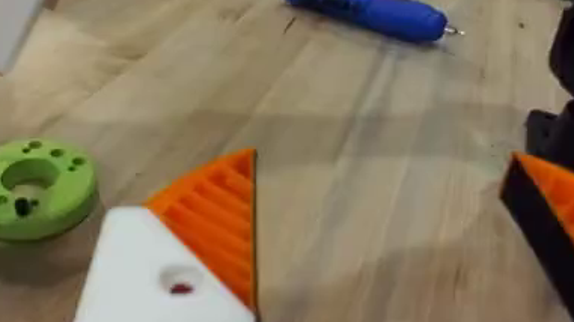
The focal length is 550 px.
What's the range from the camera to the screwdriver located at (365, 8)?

It's about 66.2 centimetres away.

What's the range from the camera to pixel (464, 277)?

It's about 38.5 centimetres away.

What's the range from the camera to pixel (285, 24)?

It's about 66.0 centimetres away.

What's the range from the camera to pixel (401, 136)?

It's about 50.9 centimetres away.

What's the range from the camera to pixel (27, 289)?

It's about 32.2 centimetres away.

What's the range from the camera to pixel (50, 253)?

It's about 34.5 centimetres away.

